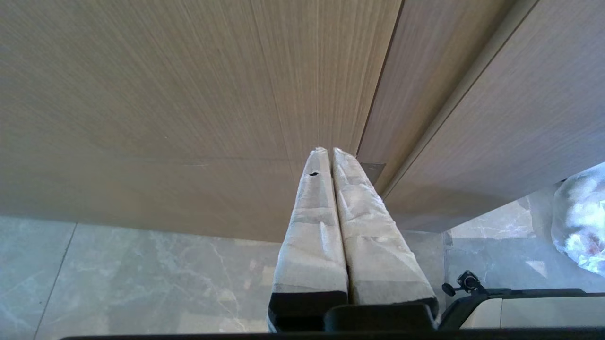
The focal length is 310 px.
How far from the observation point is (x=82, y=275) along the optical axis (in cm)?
69.1

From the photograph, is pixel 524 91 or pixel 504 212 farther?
pixel 504 212

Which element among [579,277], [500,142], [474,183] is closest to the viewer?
[500,142]

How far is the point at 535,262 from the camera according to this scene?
25.78 inches

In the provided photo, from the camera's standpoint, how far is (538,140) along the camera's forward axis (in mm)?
285

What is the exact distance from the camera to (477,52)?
199 mm

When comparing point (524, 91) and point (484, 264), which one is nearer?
point (524, 91)

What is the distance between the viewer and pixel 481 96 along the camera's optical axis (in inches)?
9.13

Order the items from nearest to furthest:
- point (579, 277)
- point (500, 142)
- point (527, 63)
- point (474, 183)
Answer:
point (527, 63) → point (500, 142) → point (474, 183) → point (579, 277)

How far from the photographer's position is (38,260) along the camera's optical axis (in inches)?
27.77

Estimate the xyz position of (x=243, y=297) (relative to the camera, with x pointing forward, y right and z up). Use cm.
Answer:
(66.5, -12.8, -26.7)

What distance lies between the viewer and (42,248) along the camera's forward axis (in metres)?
0.71

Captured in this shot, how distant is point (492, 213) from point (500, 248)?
78mm

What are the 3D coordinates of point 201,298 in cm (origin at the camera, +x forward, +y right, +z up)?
(66.7, -22.0, -27.1)

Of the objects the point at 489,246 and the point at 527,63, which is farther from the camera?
the point at 489,246

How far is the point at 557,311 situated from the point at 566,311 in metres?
0.01

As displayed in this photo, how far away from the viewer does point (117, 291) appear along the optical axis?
2.227ft

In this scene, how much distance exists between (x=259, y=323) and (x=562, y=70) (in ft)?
2.11

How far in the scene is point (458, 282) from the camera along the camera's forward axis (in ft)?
1.80

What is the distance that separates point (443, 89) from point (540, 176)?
8.83 inches

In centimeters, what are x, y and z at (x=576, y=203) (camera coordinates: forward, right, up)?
(69.7, 62.4, -6.7)

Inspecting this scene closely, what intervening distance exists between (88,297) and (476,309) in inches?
29.94

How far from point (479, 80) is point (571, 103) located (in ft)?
0.27
